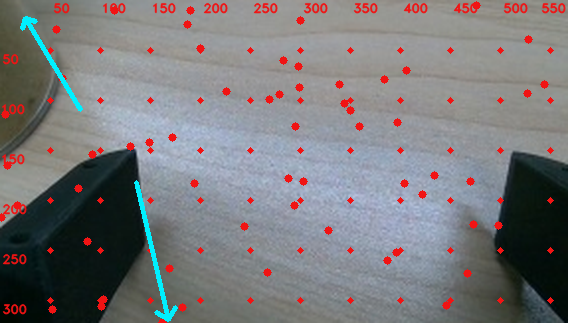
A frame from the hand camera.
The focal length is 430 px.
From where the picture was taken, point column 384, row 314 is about 122 mm away.
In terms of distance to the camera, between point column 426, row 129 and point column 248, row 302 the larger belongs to point column 426, row 129.
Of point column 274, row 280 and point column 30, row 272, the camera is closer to point column 30, row 272.
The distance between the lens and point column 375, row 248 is 130 mm.
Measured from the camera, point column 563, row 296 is 81 mm away.
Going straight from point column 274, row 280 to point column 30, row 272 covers 75 mm.
